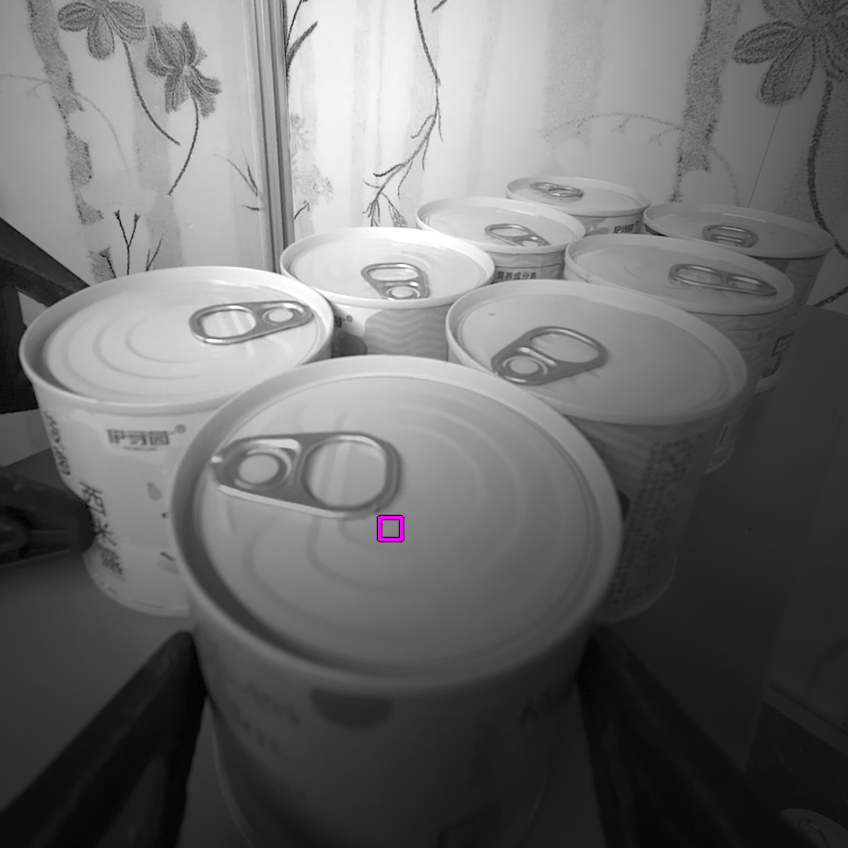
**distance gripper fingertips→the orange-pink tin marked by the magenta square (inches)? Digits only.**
1.3

